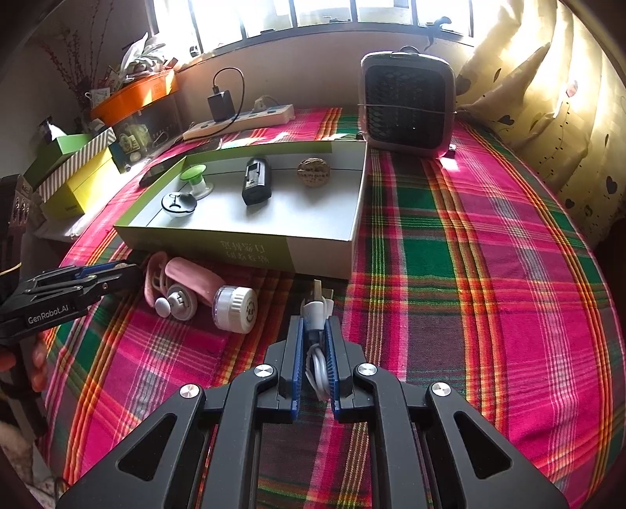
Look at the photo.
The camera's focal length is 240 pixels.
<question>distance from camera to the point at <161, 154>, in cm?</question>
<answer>45.8cm.</answer>
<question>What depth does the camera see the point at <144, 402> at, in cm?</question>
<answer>11.1cm.</answer>
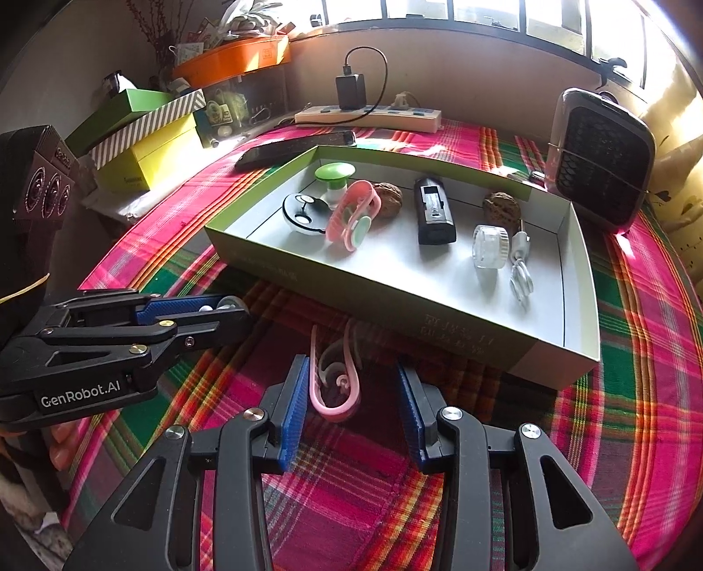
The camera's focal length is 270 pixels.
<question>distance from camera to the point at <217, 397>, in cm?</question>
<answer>12.7cm.</answer>
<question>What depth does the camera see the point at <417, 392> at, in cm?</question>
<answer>9.0cm.</answer>
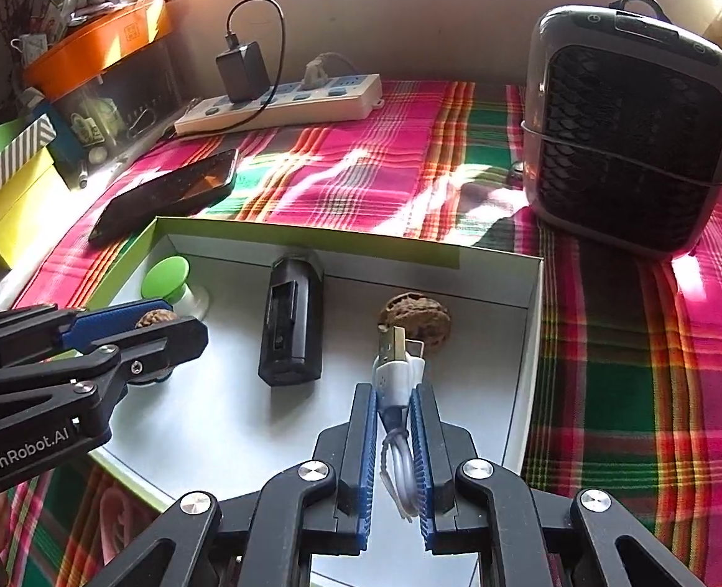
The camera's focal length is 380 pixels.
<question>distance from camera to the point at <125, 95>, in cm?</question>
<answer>45.0cm.</answer>
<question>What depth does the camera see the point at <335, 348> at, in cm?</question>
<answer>18.3cm.</answer>
